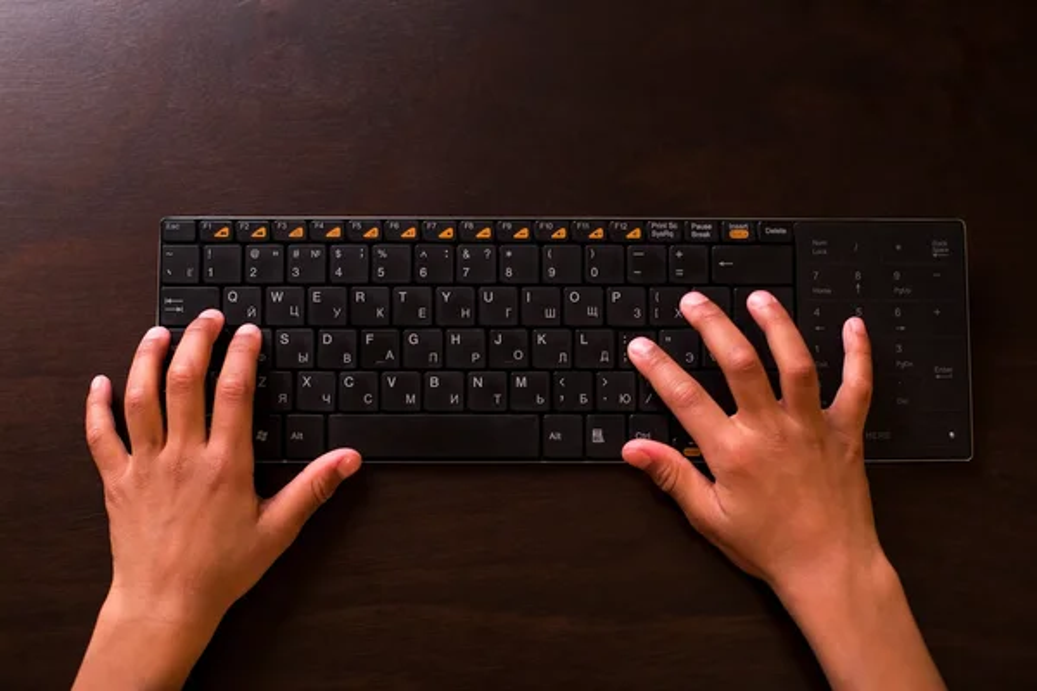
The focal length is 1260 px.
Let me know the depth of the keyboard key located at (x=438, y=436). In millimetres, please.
About 573 millimetres
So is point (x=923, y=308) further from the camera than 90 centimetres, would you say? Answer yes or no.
No
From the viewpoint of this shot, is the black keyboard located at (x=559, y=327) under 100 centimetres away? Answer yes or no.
Yes
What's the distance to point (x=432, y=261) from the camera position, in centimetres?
About 57.8 centimetres
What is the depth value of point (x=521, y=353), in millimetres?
About 575 millimetres
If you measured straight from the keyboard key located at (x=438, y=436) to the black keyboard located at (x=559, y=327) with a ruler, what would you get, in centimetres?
About 7.4 centimetres
